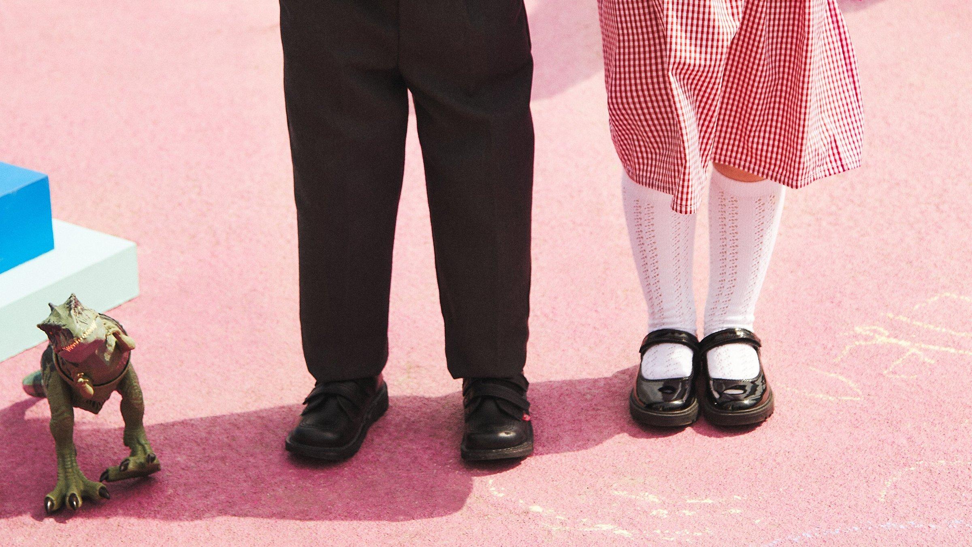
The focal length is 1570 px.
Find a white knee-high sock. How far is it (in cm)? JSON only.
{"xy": [738, 265], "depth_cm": 170.7}
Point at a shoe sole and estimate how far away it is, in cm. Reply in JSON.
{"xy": [354, 443], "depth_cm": 165.2}
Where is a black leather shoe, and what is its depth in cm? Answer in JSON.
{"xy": [338, 417], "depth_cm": 164.4}
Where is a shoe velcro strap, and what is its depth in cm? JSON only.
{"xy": [496, 394], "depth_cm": 163.8}
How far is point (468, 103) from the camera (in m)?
1.52
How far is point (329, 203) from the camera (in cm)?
157.6
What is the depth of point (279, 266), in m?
2.06
